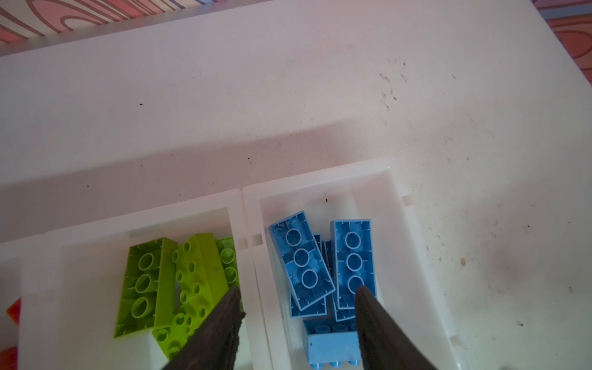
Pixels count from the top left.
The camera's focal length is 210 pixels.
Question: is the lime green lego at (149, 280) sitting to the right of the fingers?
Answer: no

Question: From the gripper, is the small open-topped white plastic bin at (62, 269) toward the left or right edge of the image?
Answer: left

